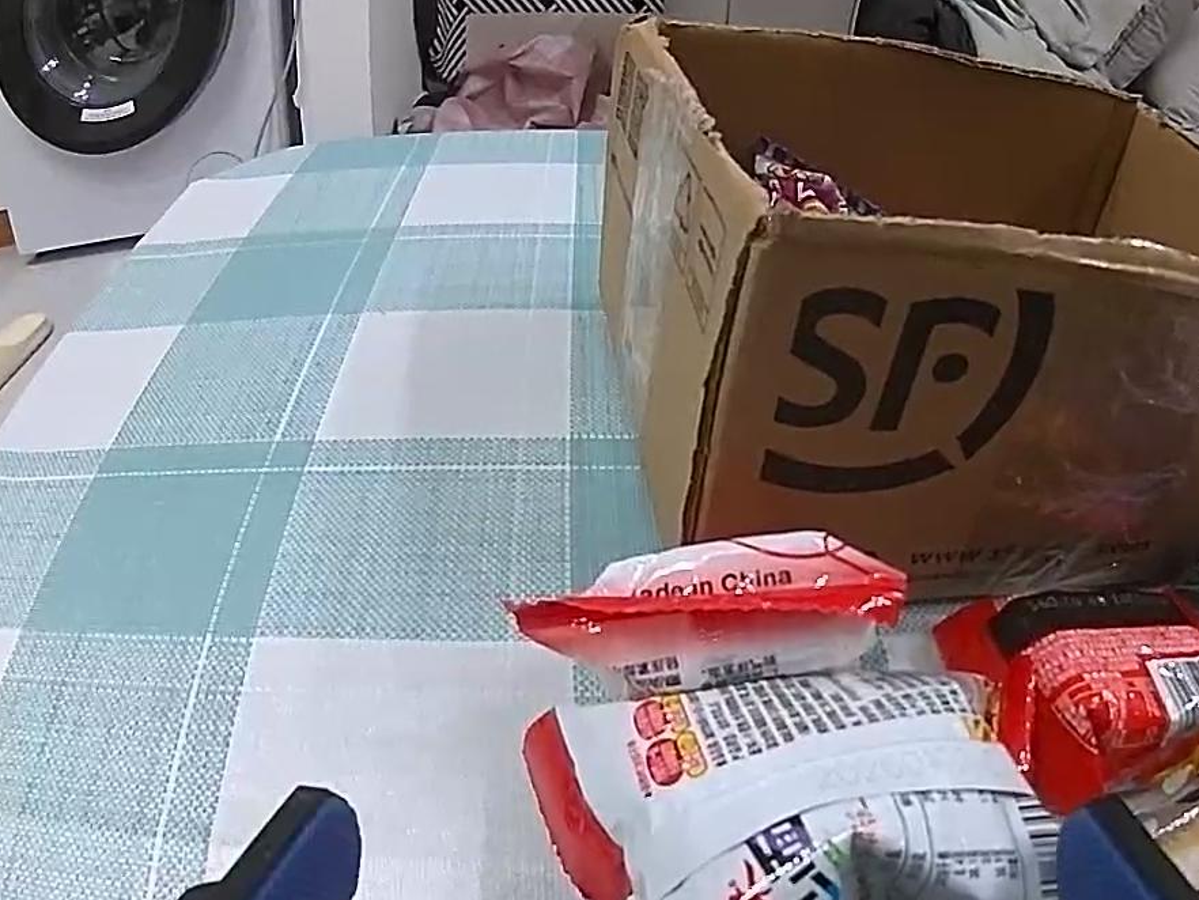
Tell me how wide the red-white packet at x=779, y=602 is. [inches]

1.1 inches

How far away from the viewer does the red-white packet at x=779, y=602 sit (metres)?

0.157 metres

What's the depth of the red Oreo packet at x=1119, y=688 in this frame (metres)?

0.189 metres

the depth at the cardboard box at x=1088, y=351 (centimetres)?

17.7 centimetres

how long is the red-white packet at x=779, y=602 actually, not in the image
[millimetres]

75 millimetres

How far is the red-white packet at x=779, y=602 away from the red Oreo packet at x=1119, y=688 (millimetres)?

98 millimetres

